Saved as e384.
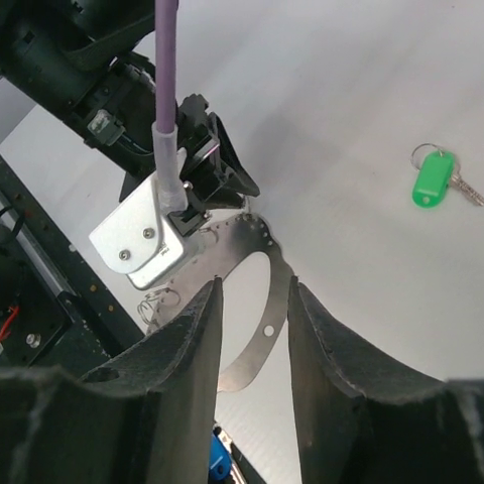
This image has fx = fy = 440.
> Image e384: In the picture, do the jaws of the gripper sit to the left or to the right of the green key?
Left.
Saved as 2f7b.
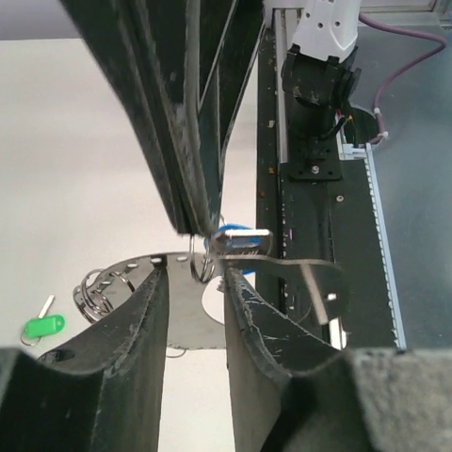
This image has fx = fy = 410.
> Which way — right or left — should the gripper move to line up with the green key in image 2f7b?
Left.
